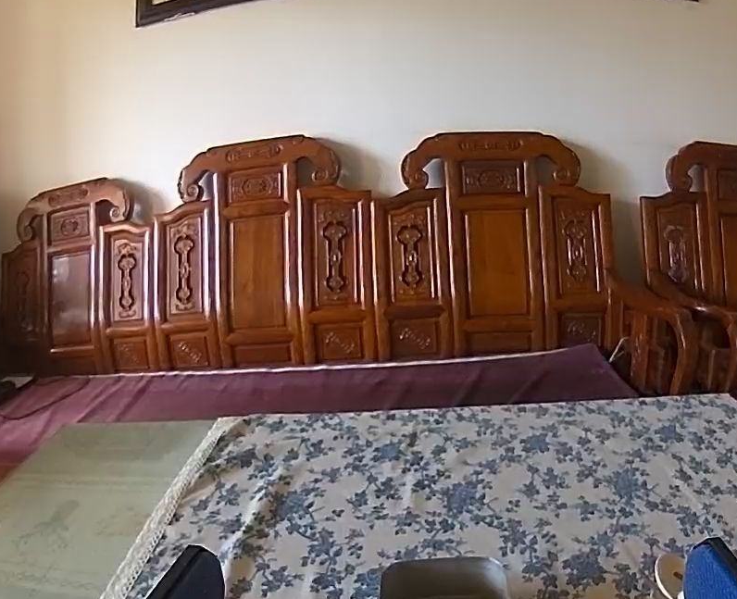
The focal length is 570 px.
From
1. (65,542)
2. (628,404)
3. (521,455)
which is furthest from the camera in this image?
(628,404)

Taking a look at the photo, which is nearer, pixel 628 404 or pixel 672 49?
pixel 628 404

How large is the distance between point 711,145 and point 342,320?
1.274 m

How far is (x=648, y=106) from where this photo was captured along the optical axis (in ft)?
5.087

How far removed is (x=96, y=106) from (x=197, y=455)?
4.724 feet

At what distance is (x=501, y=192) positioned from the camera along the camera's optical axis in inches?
63.73

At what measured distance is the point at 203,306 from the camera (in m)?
1.729

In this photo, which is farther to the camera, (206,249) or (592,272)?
(206,249)

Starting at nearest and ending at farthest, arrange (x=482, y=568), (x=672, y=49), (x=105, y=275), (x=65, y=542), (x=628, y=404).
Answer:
(x=482, y=568), (x=65, y=542), (x=628, y=404), (x=672, y=49), (x=105, y=275)

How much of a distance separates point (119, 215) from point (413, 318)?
3.406 feet

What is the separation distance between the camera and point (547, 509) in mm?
665

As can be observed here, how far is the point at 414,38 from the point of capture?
160.9 cm

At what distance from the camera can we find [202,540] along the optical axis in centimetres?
66.6

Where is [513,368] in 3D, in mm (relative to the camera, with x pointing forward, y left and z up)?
(1463, -382, -181)

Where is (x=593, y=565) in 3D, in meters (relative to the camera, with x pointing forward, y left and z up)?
(0.545, -0.245, -0.292)

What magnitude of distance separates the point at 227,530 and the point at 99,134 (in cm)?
159.1

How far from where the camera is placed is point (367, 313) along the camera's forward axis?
5.448 feet

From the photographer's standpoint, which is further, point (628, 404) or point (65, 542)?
point (628, 404)

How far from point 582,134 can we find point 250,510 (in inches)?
56.18

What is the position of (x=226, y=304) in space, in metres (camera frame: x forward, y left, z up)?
(1.722, 0.438, -0.006)

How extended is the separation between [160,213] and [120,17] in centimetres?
73.6

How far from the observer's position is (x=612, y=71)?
154.9 centimetres

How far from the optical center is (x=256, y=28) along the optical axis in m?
1.652
